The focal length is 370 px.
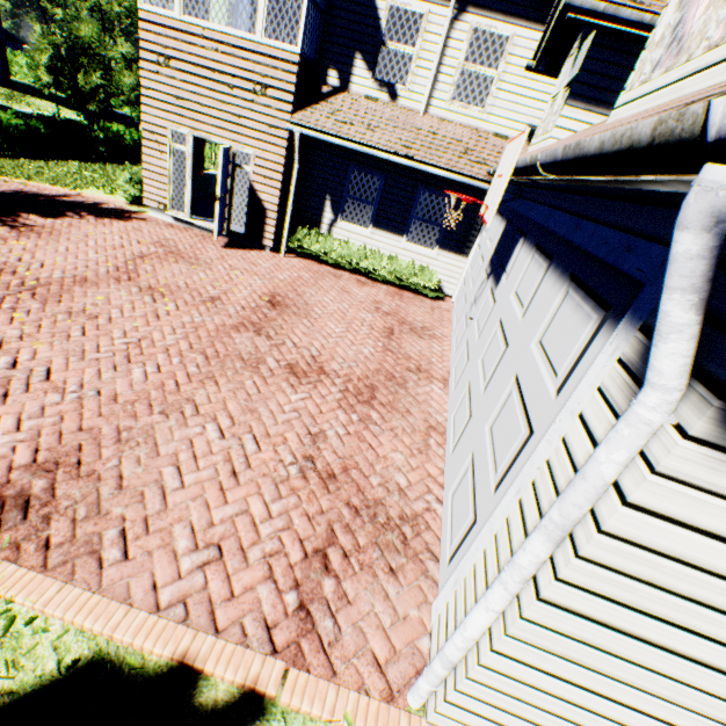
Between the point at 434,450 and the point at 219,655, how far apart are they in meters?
3.22

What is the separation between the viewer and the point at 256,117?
918 centimetres

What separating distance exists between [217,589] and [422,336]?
20.5 ft

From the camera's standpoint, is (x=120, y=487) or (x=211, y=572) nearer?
(x=211, y=572)

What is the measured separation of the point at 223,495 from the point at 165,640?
4.11 ft

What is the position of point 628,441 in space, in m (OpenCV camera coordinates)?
(0.94, 0.28, 1.33)

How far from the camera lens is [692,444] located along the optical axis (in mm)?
1235

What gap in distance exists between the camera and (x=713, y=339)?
4.11 feet

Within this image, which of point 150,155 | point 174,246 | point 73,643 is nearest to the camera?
point 73,643

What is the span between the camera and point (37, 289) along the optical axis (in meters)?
5.96

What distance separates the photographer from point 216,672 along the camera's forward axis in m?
2.41

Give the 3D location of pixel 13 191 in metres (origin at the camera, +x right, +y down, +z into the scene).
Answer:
(-10.14, -4.96, 10.63)

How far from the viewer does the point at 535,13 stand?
808 centimetres

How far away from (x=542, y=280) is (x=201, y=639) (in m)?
3.91

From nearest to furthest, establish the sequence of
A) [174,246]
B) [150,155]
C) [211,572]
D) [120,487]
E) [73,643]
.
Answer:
[73,643]
[211,572]
[120,487]
[174,246]
[150,155]

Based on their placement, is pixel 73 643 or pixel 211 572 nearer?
pixel 73 643

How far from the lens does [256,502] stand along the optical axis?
3620 mm

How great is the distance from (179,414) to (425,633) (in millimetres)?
3382

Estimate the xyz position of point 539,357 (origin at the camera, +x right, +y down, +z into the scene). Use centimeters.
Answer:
(134, -4, 282)

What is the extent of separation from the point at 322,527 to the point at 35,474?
2628 millimetres

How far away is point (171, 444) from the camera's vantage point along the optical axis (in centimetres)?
396

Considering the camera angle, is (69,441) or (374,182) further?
(374,182)

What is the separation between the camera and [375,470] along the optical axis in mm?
4381
